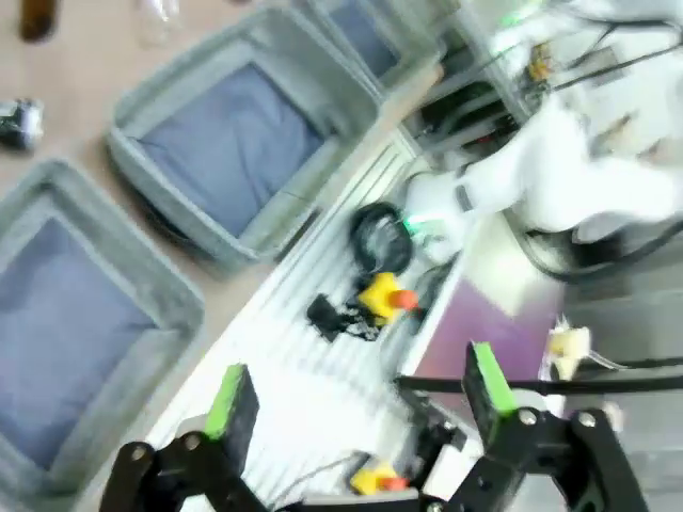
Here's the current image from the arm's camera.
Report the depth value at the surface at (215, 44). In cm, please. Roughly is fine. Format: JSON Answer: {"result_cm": 38}
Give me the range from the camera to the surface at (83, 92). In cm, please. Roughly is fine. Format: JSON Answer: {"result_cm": 34}
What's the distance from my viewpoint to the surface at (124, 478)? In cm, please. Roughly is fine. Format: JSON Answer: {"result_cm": 8}
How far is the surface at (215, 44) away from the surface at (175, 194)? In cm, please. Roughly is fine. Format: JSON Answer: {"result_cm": 20}
